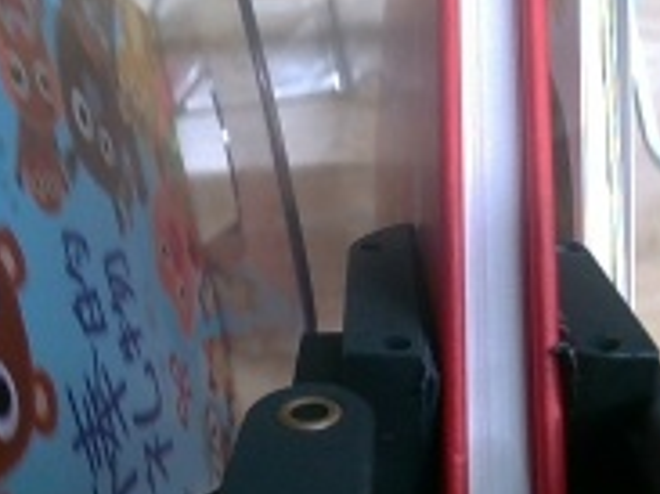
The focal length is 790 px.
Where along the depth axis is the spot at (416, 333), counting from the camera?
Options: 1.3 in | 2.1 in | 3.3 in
3.3 in
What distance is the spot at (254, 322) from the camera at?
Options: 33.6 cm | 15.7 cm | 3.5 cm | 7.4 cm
33.6 cm
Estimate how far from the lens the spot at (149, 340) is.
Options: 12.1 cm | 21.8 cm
21.8 cm
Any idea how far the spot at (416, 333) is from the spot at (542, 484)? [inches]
0.8 in.
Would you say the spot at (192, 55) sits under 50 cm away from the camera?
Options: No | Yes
Yes
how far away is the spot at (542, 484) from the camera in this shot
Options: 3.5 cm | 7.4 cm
7.4 cm
